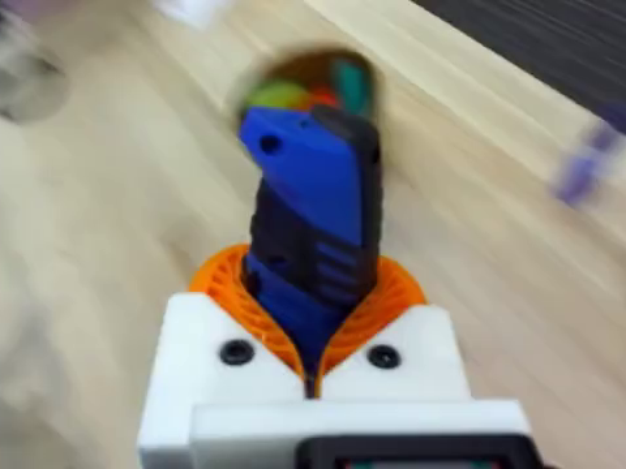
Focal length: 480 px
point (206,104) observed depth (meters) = 0.585
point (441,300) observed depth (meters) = 0.421
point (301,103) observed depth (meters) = 0.469
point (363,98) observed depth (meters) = 0.436
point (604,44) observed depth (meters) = 1.326
